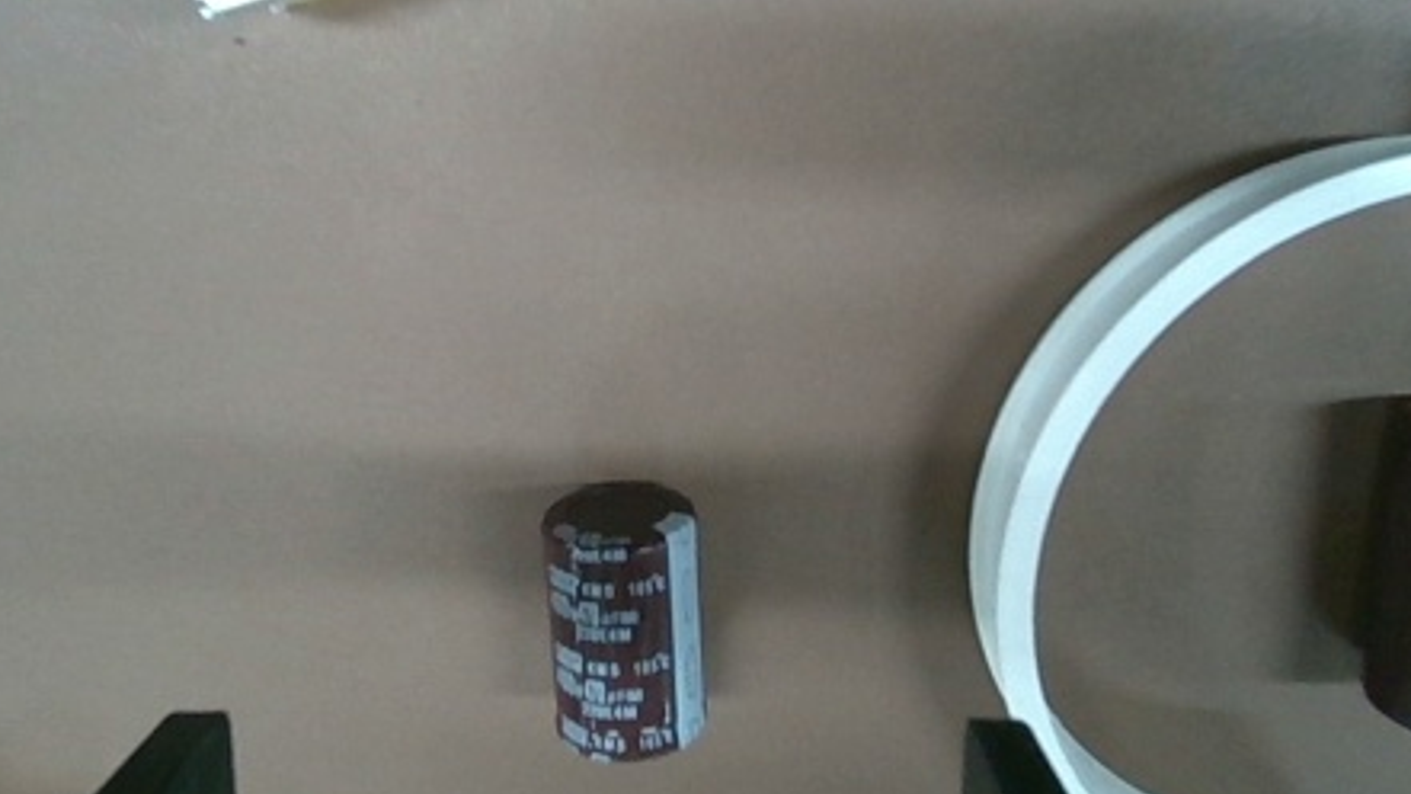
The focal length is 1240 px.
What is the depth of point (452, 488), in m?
0.253
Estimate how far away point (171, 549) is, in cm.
25.7
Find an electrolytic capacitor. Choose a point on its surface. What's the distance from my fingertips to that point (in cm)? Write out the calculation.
Where the fingertips would meet: pixel (597, 787), depth ≈ 16.4 cm
Electrolytic capacitor: pixel (625, 619), depth ≈ 22.9 cm
Ahead = object depth − fingertip depth = 22.9 − 16.4 = 6.5 cm
Right of the fingertips ≈ 0.1 cm
Down from the fingertips ≈ -0.7 cm
Total distance = √(ahead² + right² + down²) = √(6.5² + 0.1² + (-0.7)²) = 6.5 cm
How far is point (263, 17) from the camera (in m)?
0.229
